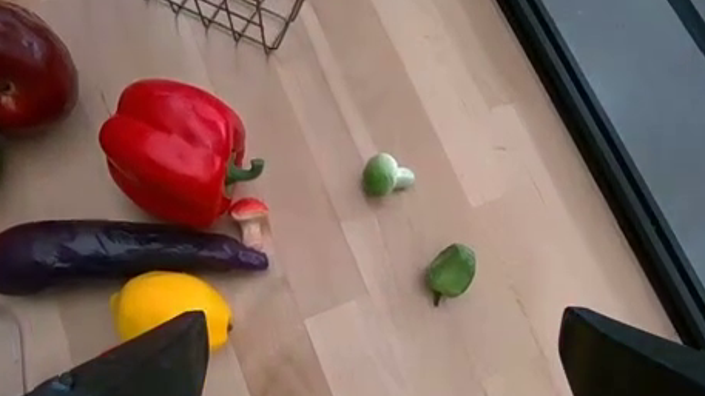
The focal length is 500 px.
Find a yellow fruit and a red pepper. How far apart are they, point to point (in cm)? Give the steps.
Yellow fruit: pixel (168, 302), depth ≈ 27.9 cm
Red pepper: pixel (173, 145), depth ≈ 27.4 cm
Difference across the image ≈ 8.7 cm
Depth difference = 27.9 - 27.4 = 0.5 cm
Total distance = sqrt(difference across the image^2 + depth difference^2) = sqrt(8.7^2 + 0.5^2) = 8.7 cm
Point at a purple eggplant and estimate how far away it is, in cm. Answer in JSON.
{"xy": [99, 256], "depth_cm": 29.0}
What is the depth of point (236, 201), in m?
0.34
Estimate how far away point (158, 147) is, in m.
0.27
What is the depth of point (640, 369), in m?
0.08
